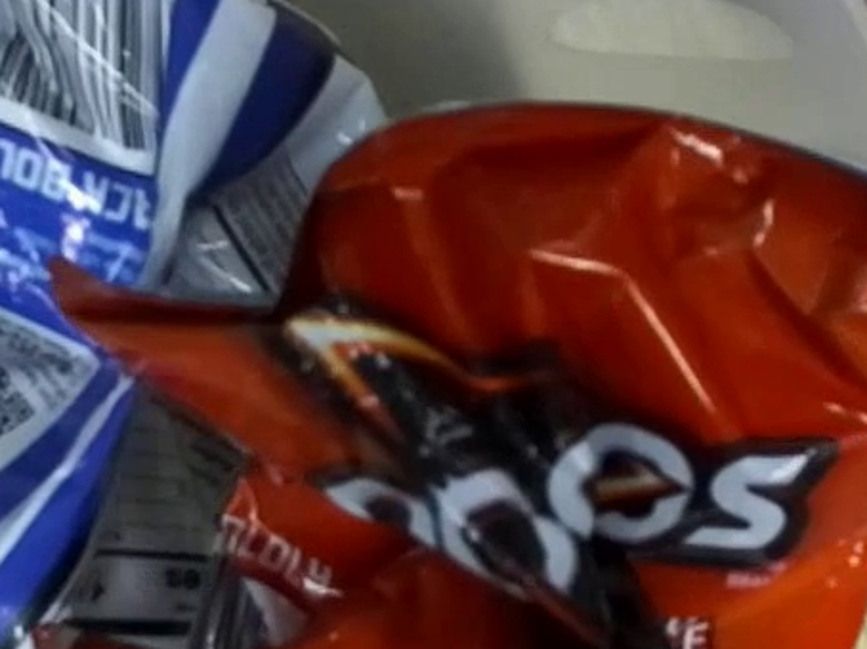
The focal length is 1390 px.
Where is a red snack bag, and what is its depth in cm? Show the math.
Position in the image: (571, 392)
Endpoints: (499, 107), (581, 639)
Apparent size = √((581 − 499)² + (639 − 107)²) = 538 px
Physical size ≈ 5.8 cm
Distance = focal length × physical size / apparent size = 1390 × 5.8 / 538 = 15.0 cm
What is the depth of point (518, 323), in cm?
15.1
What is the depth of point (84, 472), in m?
0.185
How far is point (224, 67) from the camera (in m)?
0.183
